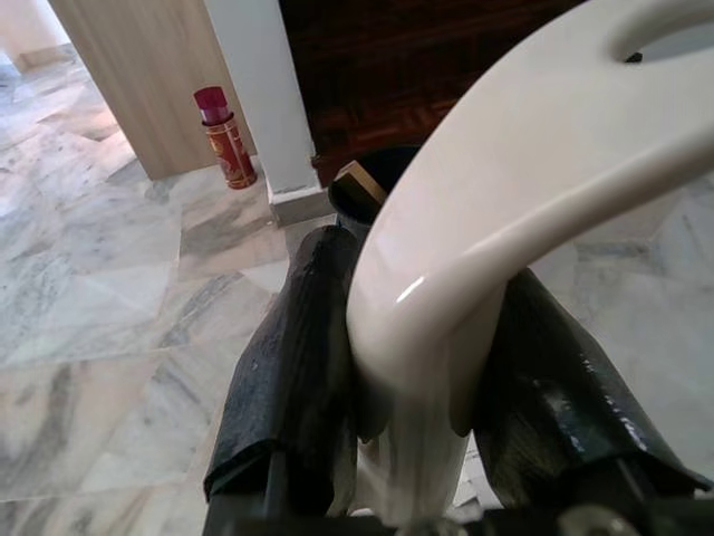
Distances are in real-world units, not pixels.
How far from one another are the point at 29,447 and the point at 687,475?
1140mm

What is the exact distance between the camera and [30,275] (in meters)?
1.277

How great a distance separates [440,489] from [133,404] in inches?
39.16

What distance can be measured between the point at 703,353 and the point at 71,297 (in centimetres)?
143.2

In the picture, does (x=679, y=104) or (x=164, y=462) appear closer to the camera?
(x=679, y=104)

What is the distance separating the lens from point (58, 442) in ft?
2.927

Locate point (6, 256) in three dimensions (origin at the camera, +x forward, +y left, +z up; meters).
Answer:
(1.364, 1.073, 0.019)

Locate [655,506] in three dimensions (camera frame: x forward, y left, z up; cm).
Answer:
(6.6, -4.4, -3.6)

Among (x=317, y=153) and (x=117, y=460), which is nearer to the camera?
(x=117, y=460)

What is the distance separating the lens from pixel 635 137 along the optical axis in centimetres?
6.3

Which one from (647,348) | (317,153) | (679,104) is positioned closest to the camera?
(679,104)

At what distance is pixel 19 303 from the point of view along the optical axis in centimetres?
119.9

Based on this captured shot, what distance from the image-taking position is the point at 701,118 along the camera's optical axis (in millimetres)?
61

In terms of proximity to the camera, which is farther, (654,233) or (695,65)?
(654,233)

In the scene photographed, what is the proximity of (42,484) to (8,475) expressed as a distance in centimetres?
8.3

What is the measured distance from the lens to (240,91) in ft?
3.283

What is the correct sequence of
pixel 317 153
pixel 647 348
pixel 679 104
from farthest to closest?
pixel 317 153, pixel 647 348, pixel 679 104

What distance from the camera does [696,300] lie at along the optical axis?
871 mm

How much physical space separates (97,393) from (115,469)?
187 mm

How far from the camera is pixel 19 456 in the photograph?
34.93 inches

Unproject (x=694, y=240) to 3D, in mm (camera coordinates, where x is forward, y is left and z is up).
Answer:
(978, -735, 48)

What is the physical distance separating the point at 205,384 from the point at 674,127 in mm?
972

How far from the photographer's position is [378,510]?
0.266 ft
